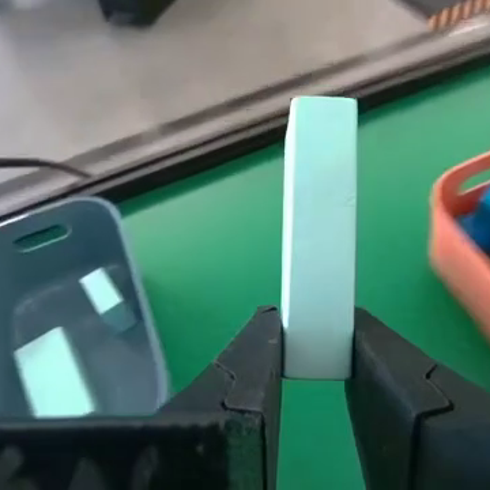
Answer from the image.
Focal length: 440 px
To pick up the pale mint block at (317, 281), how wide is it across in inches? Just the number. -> 0.6
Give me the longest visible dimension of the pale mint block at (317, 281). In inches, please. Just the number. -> 2.4
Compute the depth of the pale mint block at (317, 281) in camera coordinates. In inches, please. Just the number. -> 3.7
